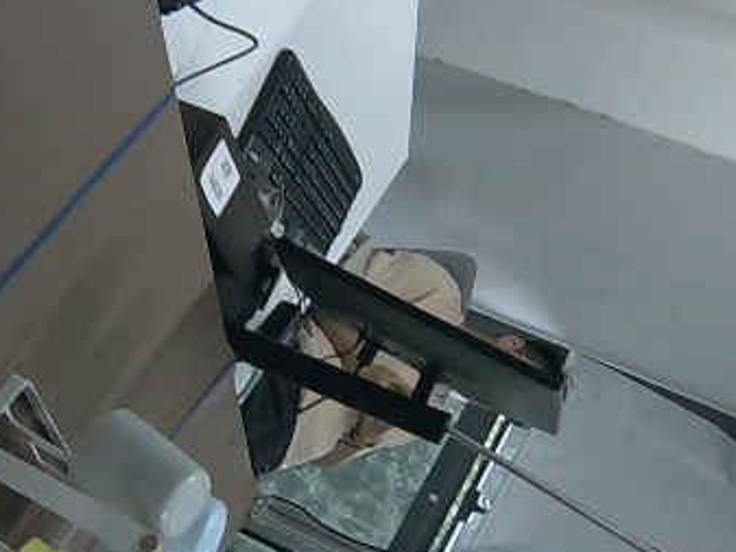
Camera distance of point [723, 304]?
1) 2.60 metres 2) 4.06 metres
Answer:
1)
What is the distance between the camera and point [302, 280]?
1) 1.09 metres 2) 0.75 metres
Answer:
1)
Work out how far point [339, 51] is from the camera's viewpoint.
1) 1.34 metres 2) 0.91 metres 3) 0.61 metres
Answer:
1)
Estimate how far from the lens point [499, 400] is.
1) 2.24 metres 2) 4.19 metres 3) 7.84 metres 4) 1.20 metres
Answer:
4)
Give the depth of point [31, 454] relative to the camera.
1) 1.64 metres 2) 0.38 metres 3) 0.78 metres 4) 0.18 metres
Answer:
3)
How much distance separates the camera from point [669, 166]?
1) 0.81 metres 2) 2.36 metres 3) 1.38 metres 4) 4.02 metres
Answer:
2)
